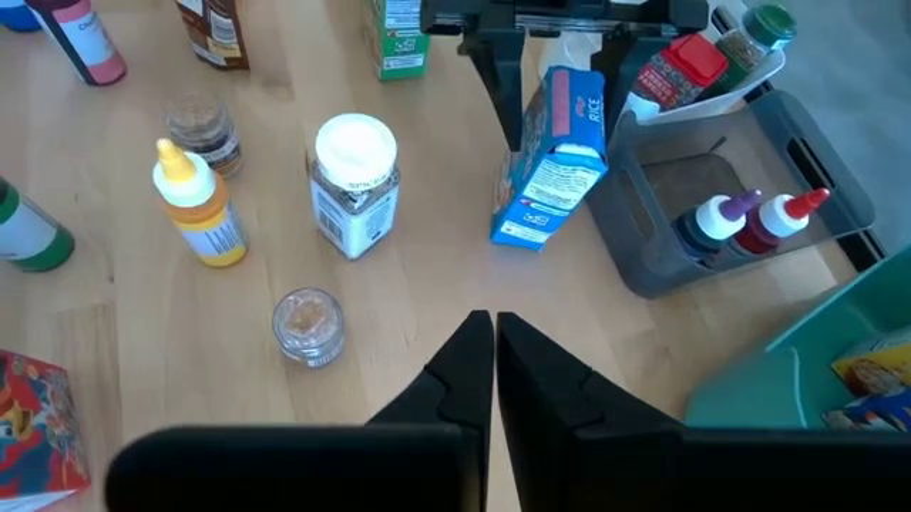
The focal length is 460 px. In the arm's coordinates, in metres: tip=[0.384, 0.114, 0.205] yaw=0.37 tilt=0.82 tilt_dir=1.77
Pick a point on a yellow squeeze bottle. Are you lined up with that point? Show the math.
Yellow squeeze bottle: pixel (191, 187)
Spot straight below the gripper: (411, 420)
Error right in the image ≈ -0.128 m
Error up in the image ≈ 0.103 m
Image right, in the arm's axes = (cos(yaw), sin(yaw)) = (cos(0.37), sin(0.37)) = (0.932, 0.362)
Image up, in the arm's axes = (-sin(yaw), cos(yaw)) = (-0.362, 0.932)
Move = error right × image right + error up × image up = -0.128 × (0.932, 0.362) + 0.103 × (-0.362, 0.932) = (-0.157, 0.050) m
Goal = tip + move = (0.384, 0.114) + (-0.157, 0.050) = (0.227, 0.164) m
Distance to move = √((-0.157)² + 0.050²) = 0.165 m
Lined up (within 0.02 m)? 0.165 ≥ 0.02, so no
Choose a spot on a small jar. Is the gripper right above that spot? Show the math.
Small jar: pixel (201, 127)
Spot straight below the gripper: (411, 420)
Error right in the image ≈ -0.149 m
Error up in the image ≈ 0.172 m
Image right, in the arm's axes = (cos(yaw), sin(yaw)) = (cos(0.37), sin(0.37)) = (0.932, 0.362)
Image up, in the arm's axes = (-sin(yaw), cos(yaw)) = (-0.362, 0.932)
Move = error right × image right + error up × image up = -0.149 × (0.932, 0.362) + 0.172 × (-0.362, 0.932) = (-0.201, 0.106) m
Goal = tip + move = (0.384, 0.114) + (-0.201, 0.106) = (0.183, 0.220) m
Distance to move = √((-0.201)² + 0.106²) = 0.227 m
Lined up (within 0.02 m)? 0.227 ≥ 0.02, so no
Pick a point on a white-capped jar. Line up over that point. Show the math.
White-capped jar: pixel (352, 169)
Spot straight below the gripper: (411, 420)
Error right in the image ≈ -0.047 m
Error up in the image ≈ 0.118 m
Image right, in the arm's axes = (cos(yaw), sin(yaw)) = (cos(0.37), sin(0.37)) = (0.932, 0.362)
Image up, in the arm's axes = (-sin(yaw), cos(yaw)) = (-0.362, 0.932)
Move = error right × image right + error up × image up = -0.047 × (0.932, 0.362) + 0.118 × (-0.362, 0.932) = (-0.087, 0.093) m
Goal = tip + move = (0.384, 0.114) + (-0.087, 0.093) = (0.297, 0.207) m
Distance to move = √((-0.087)² + 0.093²) = 0.127 m
Lined up before the move (within 0.02 m)? 0.127 ≥ 0.02, so no
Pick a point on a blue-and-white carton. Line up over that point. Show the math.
Blue-and-white carton: pixel (555, 169)
Spot straight below the gripper: (411, 420)
Error right in the image ≈ 0.073 m
Error up in the image ≈ 0.135 m
Image right, in the arm's axes = (cos(yaw), sin(yaw)) = (cos(0.37), sin(0.37)) = (0.932, 0.362)
Image up, in the arm's axes = (-sin(yaw), cos(yaw)) = (-0.362, 0.932)
Move = error right × image right + error up × image up = 0.073 × (0.932, 0.362) + 0.135 × (-0.362, 0.932) = (0.019, 0.152) m
Goal = tip + move = (0.384, 0.114) + (0.019, 0.152) = (0.403, 0.266) m
Distance to move = √(0.019² + 0.152²) = 0.153 m
Lined up before the move (within 0.02 m)? 0.153 ≥ 0.02, so no
